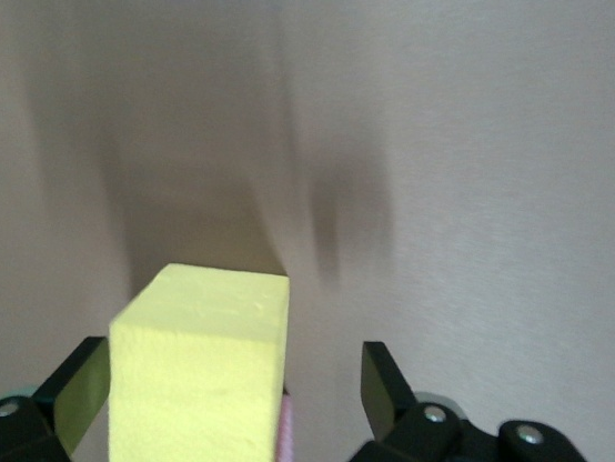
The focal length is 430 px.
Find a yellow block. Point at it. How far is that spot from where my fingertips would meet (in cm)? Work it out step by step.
Where the fingertips would meet: pixel (236, 362), depth ≈ 16.4 cm
Yellow block: pixel (197, 345), depth ≈ 14.2 cm
Ahead = object depth - fingertip depth = 14.2 - 16.4 = -2.2 cm
Right of the fingertips ≈ -1.2 cm
Down from the fingertips ≈ -1.4 cm
Straight-line distance = √(ahead² + right² + down²) = √((-2.2)² + (-1.2)² + (-1.4)²) = 2.9 cm
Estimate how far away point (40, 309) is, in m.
0.225
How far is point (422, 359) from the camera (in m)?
0.189
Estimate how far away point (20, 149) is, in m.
0.210
